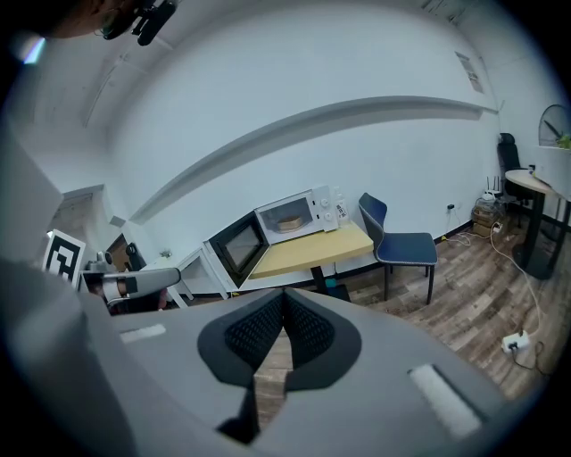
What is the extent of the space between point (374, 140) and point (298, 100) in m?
0.655

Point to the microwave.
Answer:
[298, 214]

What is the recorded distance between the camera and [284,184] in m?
1.078

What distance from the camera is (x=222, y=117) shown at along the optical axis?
816 mm

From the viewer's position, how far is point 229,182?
1.139 m

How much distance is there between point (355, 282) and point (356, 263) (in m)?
0.195

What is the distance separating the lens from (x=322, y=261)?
0.559 m

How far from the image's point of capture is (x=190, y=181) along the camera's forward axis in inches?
46.71

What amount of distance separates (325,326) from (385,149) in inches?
51.43

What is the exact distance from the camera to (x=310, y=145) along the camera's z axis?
94.9 cm

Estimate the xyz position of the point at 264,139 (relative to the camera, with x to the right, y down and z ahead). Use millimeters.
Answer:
(-169, -696, 983)

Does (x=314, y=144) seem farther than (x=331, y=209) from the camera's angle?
Yes

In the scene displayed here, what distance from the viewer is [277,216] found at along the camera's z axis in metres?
1.011

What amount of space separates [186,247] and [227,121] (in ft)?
4.879

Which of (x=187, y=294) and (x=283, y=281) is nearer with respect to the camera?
(x=283, y=281)

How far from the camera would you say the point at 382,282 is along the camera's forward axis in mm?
1094

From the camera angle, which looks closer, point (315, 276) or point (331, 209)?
point (331, 209)

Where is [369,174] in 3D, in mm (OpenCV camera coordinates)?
(681, -410, 947)
